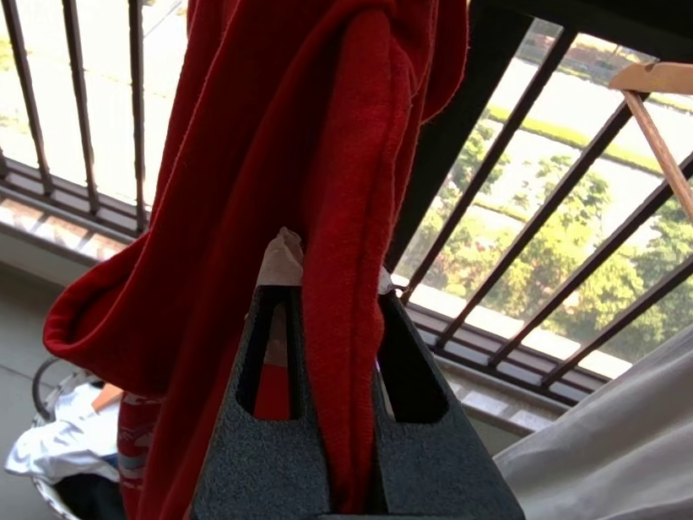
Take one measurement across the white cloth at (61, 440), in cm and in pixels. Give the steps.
Actual size ≈ 15.5 cm
Endpoints: (61, 396), (61, 479)
Apparent size = 479 - 396 = 83 px
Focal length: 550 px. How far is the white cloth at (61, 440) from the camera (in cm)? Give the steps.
Depth = focal length * actual size / apparent size = 550 * 15.5 / 83 = 102.7 cm
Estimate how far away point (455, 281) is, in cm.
116.9
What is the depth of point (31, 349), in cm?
145.0
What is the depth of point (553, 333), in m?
1.196
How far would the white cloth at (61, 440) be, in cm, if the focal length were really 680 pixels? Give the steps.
Depth = focal length * actual size / apparent size = 680 * 15.5 / 83 = 127.0 cm
